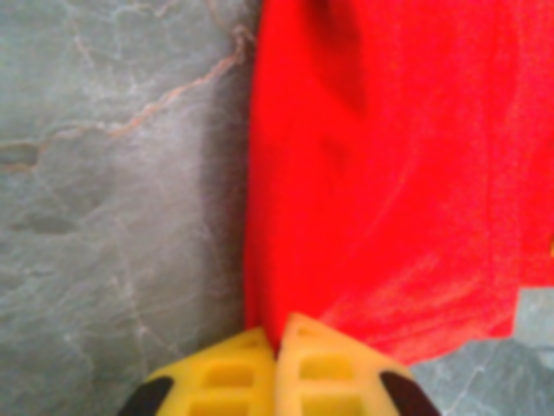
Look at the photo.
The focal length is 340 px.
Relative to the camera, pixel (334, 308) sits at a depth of 10.8 centimeters.
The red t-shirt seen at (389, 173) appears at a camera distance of 11.9 centimeters.
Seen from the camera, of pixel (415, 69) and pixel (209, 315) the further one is pixel (415, 69).
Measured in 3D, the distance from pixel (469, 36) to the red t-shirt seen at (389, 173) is 8.0 centimeters.
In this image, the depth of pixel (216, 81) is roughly 8.3 centimeters.
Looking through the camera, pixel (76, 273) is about 6.9 centimeters away.
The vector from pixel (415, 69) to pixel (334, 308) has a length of 9.3 centimeters.
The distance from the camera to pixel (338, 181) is 11.0 centimeters.
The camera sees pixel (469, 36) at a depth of 14.5 centimeters.
